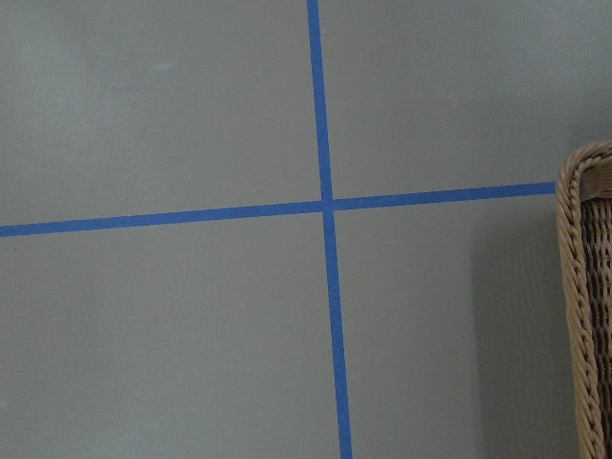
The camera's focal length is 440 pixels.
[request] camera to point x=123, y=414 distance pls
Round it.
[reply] Estimated at 39 cm.
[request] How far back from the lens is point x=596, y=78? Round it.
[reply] It's about 38 cm away.
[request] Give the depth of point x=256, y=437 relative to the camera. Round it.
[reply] Close to 38 cm.
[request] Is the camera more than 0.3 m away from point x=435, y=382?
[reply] Yes.
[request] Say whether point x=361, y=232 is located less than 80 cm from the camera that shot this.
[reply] Yes.
